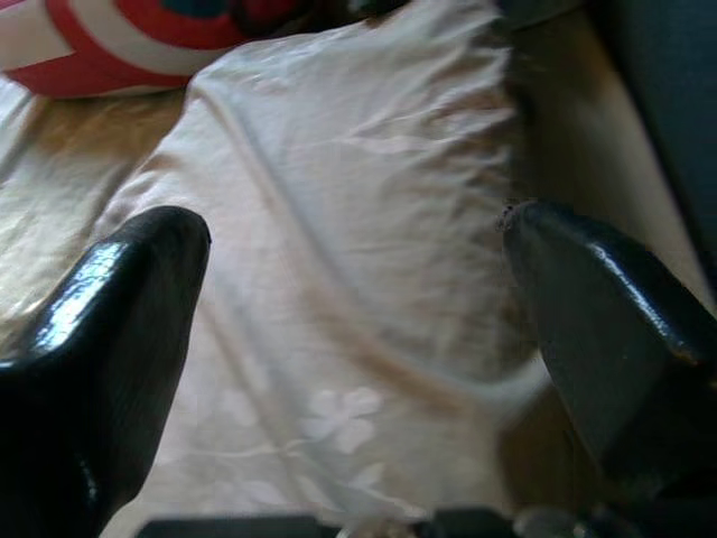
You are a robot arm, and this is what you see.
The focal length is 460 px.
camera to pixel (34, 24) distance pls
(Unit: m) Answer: 0.632
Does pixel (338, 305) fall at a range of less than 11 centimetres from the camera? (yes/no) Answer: No
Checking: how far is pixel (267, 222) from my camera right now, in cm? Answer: 33.7
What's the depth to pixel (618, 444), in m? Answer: 0.068
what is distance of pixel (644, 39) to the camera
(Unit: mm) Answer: 410
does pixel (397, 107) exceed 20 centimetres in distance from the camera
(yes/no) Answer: Yes
